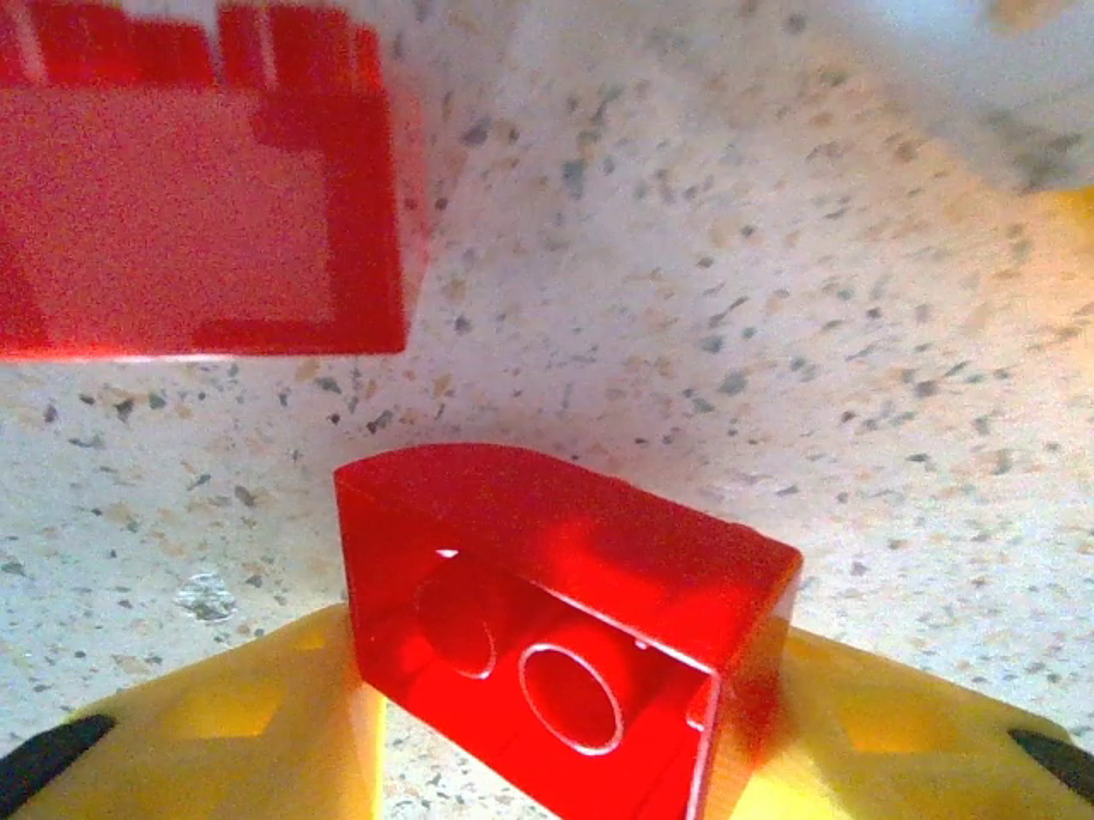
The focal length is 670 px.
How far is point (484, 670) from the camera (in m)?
0.081
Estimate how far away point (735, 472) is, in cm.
9.8
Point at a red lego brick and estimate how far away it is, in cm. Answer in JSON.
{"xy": [571, 622], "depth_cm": 7.8}
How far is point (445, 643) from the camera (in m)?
0.084
